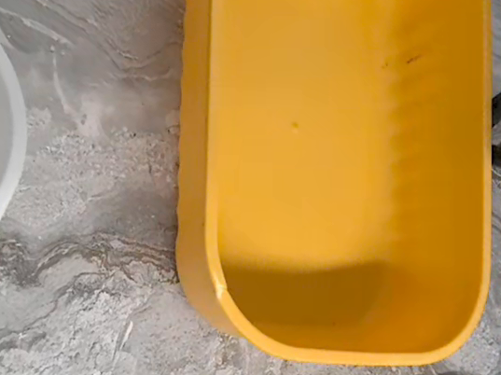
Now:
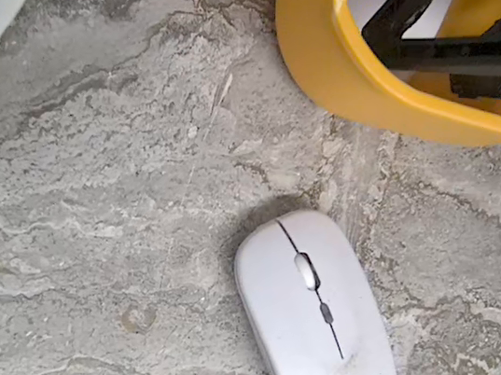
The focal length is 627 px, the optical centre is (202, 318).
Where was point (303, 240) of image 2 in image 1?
out of view
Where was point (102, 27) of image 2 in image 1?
[13, 295]
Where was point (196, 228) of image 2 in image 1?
out of view
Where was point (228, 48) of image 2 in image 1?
[128, 300]
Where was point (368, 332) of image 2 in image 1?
out of view
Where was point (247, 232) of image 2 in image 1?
out of view
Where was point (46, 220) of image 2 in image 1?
out of view
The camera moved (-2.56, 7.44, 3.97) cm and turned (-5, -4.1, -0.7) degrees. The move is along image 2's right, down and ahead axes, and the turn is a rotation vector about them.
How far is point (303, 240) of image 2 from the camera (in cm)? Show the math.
Match in image 1: out of view, so can't triangulate
Estimated depth ~ 26.7 cm
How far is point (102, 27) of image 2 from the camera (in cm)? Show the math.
Match in image 1: (13, 295)
Lens distortion: small, but non-square pixels can throw off triangulation
Estimated depth ~ 25.3 cm
